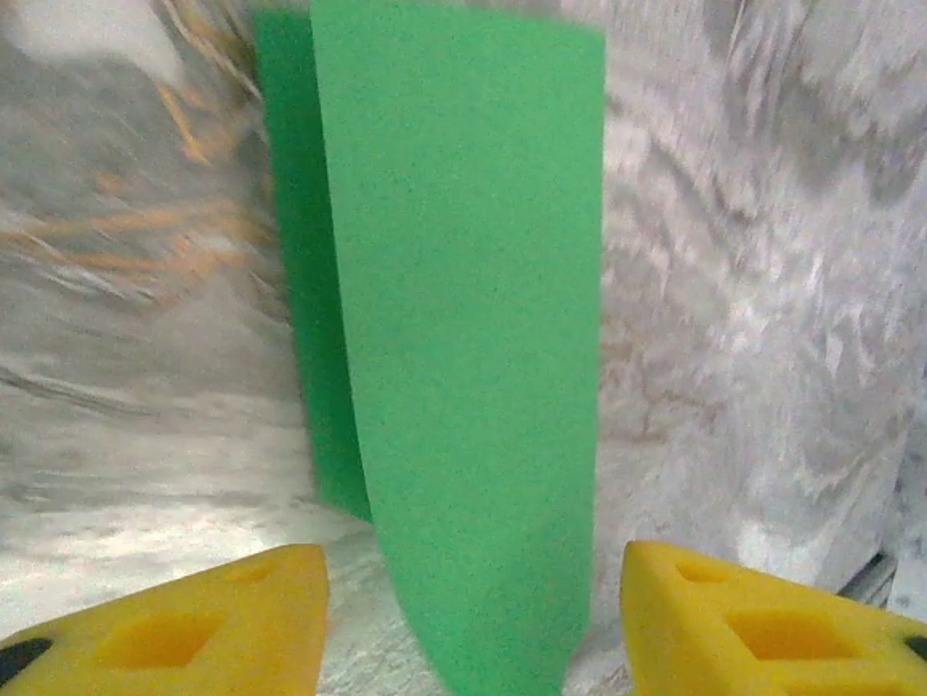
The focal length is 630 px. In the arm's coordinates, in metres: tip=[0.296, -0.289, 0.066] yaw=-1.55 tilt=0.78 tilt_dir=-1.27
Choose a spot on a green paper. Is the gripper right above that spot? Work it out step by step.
Green paper: pixel (286, 36)
Going straight down, the gripper lands at: (297, 465)
Offset right in the picture ~ 0.003 m
Offset up in the picture ~ 0.082 m
Picture right, in the arm's axes = (cos(yaw), sin(yaw)) = (cos(-1.55), sin(-1.55)) = (0.021, -1.000)
Picture up, in the arm's axes = (-sin(yaw), cos(yaw)) = (1.000, 0.021)
Move = offset right * picture right + offset up * picture up = 0.003 * (0.021, -1.000) + 0.082 * (1.000, 0.021) = (0.082, -0.001) m
New position = tip + move = (0.296, -0.289) + (0.082, -0.001) = (0.378, -0.290) m
Distance to move = sqrt(0.082**2 + (-0.001)**2) = 0.082 m
Lined up (within 0.02 m)? 0.082 >= 0.02, so no
